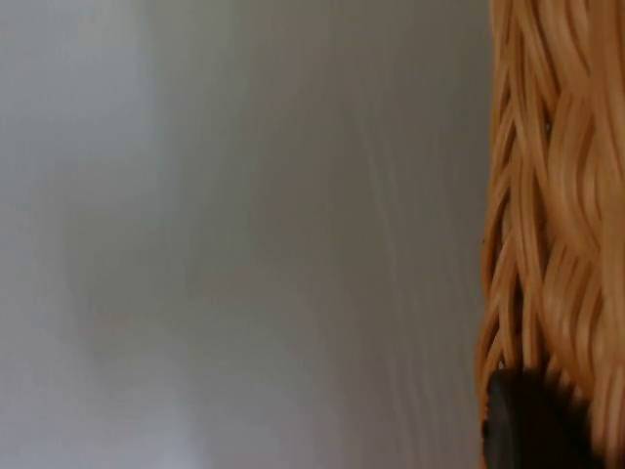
Q1. For this image, determine the depth of the wicker wall seen at 552,195. (in centimetres) Format: JSON
A1. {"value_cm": 9.5}

Q2. From the camera, how far is the point at 62,254? (in centimetres) Format: JSON
A2. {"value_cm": 13.2}

Q3. Guess how far the point at 349,146 is from the lens. (in centimetres) Format: JSON
A3. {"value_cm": 16.7}

Q4. depth of the point at 576,262
(in centimetres) Format: JSON
A4. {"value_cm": 9.2}

Q5. please estimate depth for the point at 355,107
(in centimetres) Format: JSON
A5. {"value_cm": 16.8}

Q6. Which is more close to camera, the point at 227,416 or the point at 537,21? Format: JSON
A6. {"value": "point at 537,21"}

Q7. how far apart the point at 62,254 and the wicker wall seen at 552,195
(in centimetres) Format: JSON
A7. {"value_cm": 10.0}

